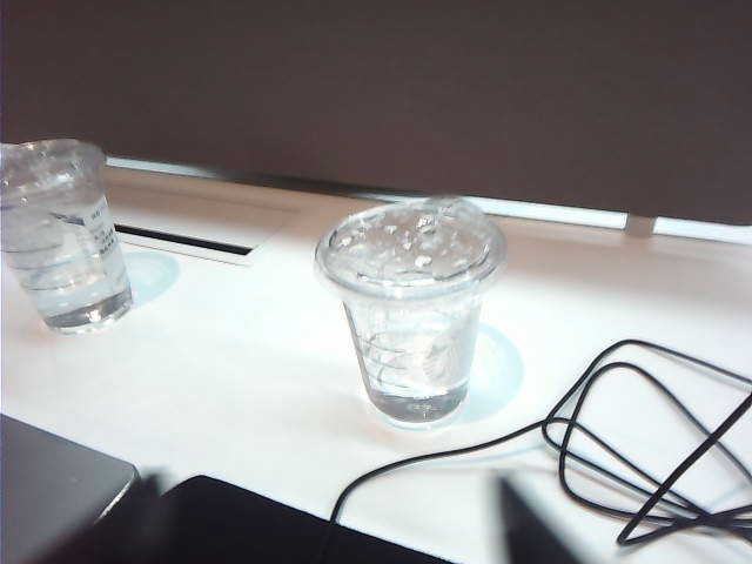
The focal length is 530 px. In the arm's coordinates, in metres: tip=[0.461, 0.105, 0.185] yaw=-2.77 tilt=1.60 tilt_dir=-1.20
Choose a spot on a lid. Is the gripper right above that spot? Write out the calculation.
Lid: at (431, 247)
Where the gripper would land: below the picture
Error right in the picture ≈ 0.027 m
Error up in the picture ≈ 0.173 m
Picture right, in the arm's axes = (cos(yaw), sin(yaw)) = (cos(-2.77), sin(-2.77)) = (-0.932, -0.363)
Picture up, in the arm's axes = (-sin(yaw), cos(yaw)) = (0.363, -0.932)
Move = error right · picture right + error up · picture up = 0.027 · (-0.932, -0.363) + 0.173 · (0.363, -0.932) = (0.038, -0.171) m
New position = tip + move = (0.461, 0.105) + (0.038, -0.171) = (0.499, -0.066) m
Length of the move = √(0.038² + (-0.171)²) = 0.175 m
Lined up (within 0.02 m)? 0.175 ≥ 0.02, so no
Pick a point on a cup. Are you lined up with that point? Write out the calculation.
Cup: at (408, 267)
Where the gripper would land: below the picture
Error right in the picture ≈ 0.015 m
Error up in the picture ≈ 0.158 m
Picture right, in the arm's axes = (cos(yaw), sin(yaw)) = (cos(-2.77), sin(-2.77)) = (-0.932, -0.363)
Picture up, in the arm's axes = (-sin(yaw), cos(yaw)) = (0.363, -0.932)
Move = error right · picture right + error up · picture up = 0.015 · (-0.932, -0.363) + 0.158 · (0.363, -0.932) = (0.043, -0.153) m
New position = tip + move = (0.461, 0.105) + (0.043, -0.153) = (0.504, -0.048) m
Length of the move = √(0.043² + (-0.153)²) = 0.159 m
Lined up (within 0.02 m)? 0.159 ≥ 0.02, so no
